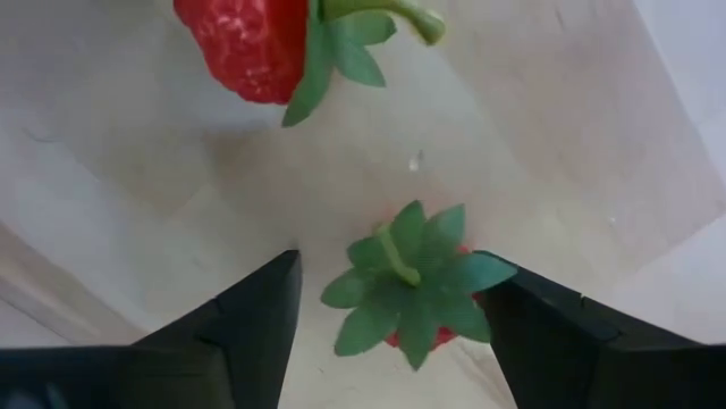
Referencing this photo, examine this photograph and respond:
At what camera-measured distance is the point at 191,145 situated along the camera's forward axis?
0.319 ft

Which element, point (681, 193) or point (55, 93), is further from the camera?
point (681, 193)

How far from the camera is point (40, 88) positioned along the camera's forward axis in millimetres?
90

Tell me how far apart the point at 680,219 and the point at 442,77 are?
9.1 cm

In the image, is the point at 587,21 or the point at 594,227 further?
the point at 594,227

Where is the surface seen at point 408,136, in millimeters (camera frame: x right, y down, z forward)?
(13, -18, 100)

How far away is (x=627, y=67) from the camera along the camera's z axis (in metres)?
0.10

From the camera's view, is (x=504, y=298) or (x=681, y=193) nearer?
(x=504, y=298)

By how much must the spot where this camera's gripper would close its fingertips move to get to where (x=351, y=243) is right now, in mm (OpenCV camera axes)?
(-14, -7, 1)

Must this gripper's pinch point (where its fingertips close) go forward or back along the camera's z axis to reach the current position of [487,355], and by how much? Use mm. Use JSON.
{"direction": "forward", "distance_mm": 21}

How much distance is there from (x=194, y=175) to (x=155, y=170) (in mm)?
10

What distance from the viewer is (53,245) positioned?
10.4 cm

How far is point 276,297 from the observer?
3.13 inches

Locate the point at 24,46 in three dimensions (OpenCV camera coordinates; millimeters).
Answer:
(-79, -37, 86)

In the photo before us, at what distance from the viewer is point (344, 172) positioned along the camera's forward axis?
0.337ft

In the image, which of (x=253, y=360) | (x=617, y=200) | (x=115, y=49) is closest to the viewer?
(x=253, y=360)

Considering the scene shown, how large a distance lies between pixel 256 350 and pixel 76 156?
7.3cm

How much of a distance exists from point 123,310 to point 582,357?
4.83 inches

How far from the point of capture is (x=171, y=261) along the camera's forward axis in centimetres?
10.8

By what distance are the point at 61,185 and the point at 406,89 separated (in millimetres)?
96

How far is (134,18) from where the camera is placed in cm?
8.6

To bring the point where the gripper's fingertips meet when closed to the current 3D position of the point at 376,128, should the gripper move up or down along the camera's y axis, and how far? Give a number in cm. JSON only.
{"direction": "up", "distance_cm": 3.9}

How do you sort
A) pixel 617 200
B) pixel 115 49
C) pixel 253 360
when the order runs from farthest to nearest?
pixel 617 200, pixel 115 49, pixel 253 360

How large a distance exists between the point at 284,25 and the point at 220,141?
43mm

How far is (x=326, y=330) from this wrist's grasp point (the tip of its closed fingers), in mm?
34

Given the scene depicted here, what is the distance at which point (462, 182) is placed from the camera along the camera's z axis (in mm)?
106

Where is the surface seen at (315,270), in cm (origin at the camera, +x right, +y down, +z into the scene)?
(-1.4, 2.0, 11.3)
